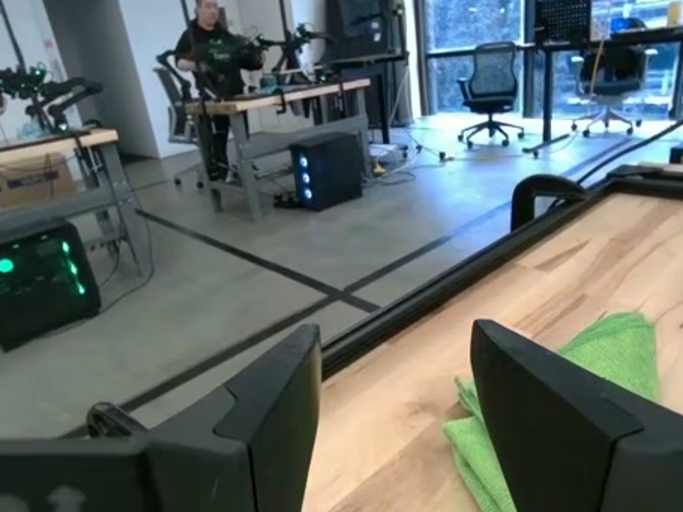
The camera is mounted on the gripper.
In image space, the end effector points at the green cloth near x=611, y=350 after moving down.
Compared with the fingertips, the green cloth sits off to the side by 16.4cm right.
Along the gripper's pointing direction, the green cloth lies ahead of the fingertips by 18.5cm.
